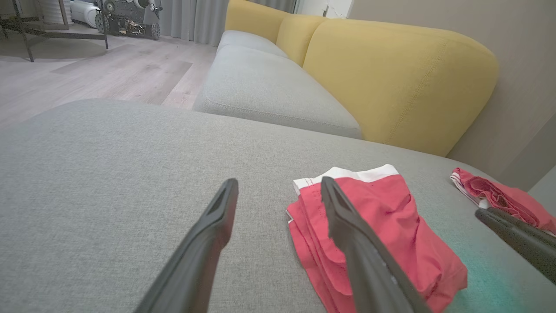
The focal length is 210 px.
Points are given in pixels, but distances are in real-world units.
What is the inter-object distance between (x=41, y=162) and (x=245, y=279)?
26.6cm

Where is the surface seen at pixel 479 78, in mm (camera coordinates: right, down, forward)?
(595, -258, 599)

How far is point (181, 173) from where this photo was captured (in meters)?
0.26

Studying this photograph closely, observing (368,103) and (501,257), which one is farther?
(368,103)

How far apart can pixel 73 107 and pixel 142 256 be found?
0.35 metres

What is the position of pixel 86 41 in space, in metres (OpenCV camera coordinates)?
(-1.811, -1.179, 1.903)

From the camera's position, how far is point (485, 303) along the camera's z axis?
22.0 cm

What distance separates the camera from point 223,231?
0.263ft

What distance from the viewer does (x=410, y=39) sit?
25.95 inches

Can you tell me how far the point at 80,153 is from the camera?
0.25 metres

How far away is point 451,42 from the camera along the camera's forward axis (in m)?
0.57

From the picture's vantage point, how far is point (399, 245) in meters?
0.20

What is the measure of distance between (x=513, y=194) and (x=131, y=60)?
2.34m

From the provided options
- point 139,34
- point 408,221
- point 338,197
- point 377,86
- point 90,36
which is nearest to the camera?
point 338,197

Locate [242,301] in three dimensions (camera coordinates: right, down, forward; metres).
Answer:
(-0.028, 0.109, 0.168)

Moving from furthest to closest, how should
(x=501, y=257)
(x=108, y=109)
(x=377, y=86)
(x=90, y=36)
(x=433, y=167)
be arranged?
(x=90, y=36) > (x=377, y=86) > (x=433, y=167) > (x=108, y=109) > (x=501, y=257)

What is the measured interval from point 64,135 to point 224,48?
1.24 meters

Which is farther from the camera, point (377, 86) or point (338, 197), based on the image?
point (377, 86)

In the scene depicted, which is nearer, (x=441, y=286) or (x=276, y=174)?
(x=441, y=286)

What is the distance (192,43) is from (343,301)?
12.215 feet

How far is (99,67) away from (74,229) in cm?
185.0

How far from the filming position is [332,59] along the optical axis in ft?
3.65

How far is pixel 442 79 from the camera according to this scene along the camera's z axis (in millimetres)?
587
